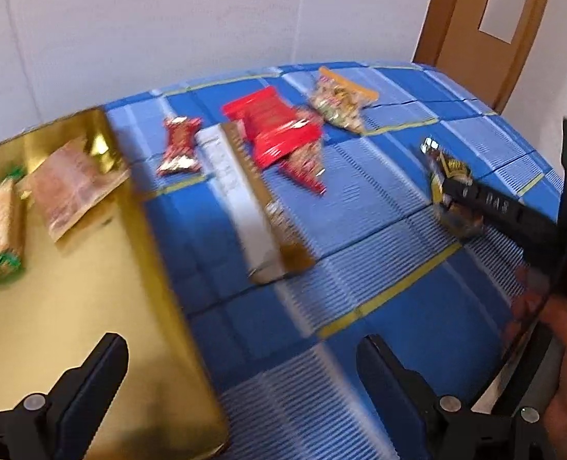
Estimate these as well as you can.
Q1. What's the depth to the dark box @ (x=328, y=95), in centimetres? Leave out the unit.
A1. not in this picture

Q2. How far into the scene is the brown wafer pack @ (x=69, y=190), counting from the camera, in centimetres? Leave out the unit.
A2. 19.6

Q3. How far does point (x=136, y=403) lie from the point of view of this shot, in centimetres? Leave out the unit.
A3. 14.5

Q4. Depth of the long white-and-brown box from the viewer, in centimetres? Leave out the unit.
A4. 24.0

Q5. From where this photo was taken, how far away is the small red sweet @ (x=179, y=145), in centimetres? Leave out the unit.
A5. 25.9

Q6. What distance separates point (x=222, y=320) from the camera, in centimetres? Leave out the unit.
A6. 18.8

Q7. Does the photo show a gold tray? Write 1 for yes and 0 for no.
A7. 1

